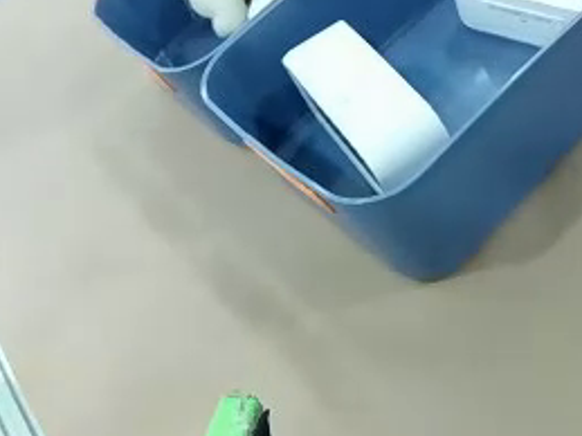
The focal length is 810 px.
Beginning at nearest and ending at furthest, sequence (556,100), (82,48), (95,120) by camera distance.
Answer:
(556,100) → (95,120) → (82,48)

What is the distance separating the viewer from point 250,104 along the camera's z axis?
0.563 metres

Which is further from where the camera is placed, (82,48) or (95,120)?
(82,48)

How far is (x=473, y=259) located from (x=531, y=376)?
0.086 meters

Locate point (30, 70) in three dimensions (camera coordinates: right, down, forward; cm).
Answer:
(-29.1, -15.8, 85.9)

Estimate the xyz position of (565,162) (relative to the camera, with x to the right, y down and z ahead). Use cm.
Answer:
(16.7, -3.4, 47.9)

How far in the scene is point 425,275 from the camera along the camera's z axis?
0.465 meters

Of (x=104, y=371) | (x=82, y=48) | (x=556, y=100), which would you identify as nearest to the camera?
(x=556, y=100)

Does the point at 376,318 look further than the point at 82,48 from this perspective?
No

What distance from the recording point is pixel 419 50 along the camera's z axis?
586 mm

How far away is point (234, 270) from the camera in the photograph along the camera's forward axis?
1.815ft

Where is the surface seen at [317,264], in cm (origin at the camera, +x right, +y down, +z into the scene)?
(1.7, 2.9, 52.3)

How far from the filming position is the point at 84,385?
0.560m

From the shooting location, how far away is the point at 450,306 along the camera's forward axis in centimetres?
46.0

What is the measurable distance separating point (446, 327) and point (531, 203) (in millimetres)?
93

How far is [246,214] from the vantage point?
580 mm

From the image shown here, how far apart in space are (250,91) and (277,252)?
11.2 centimetres

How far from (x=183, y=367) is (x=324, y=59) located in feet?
0.712

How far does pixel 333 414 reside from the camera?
45.5 centimetres

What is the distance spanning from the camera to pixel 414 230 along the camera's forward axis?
0.425 m

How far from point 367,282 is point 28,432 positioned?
1.494 ft

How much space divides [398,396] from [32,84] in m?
0.575
